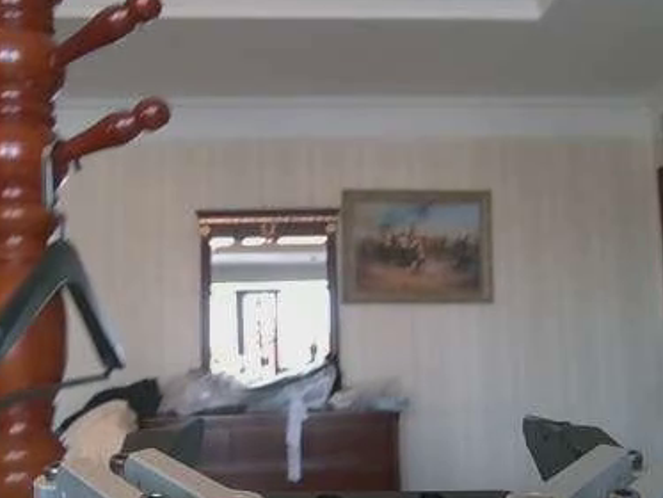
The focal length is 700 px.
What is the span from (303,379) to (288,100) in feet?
5.131

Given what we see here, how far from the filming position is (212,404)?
3.189 meters

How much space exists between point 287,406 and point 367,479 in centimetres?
48.9

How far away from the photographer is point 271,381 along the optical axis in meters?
3.303

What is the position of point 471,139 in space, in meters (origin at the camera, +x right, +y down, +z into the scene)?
(0.781, -0.607, 3.919)

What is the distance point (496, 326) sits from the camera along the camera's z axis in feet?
12.400

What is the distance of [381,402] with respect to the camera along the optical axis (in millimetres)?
3198

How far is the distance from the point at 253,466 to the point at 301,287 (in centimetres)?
98.7

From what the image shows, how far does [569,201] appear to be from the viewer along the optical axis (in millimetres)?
3903

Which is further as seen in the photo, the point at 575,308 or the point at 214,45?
the point at 575,308

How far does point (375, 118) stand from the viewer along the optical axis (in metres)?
3.899

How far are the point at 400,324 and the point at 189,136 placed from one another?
1.532 metres

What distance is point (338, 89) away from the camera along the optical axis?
3749 millimetres

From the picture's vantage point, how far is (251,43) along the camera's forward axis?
123.65 inches

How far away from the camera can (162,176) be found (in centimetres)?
377.8

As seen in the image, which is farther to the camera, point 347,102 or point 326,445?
point 347,102

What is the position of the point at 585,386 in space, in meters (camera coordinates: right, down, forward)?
(1.375, 0.746, 3.763)

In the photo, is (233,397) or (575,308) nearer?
(233,397)

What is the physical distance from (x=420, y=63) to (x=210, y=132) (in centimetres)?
119.1

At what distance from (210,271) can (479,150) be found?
63.60 inches

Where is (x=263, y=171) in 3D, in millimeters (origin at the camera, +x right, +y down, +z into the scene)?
(-366, -418, 3818)
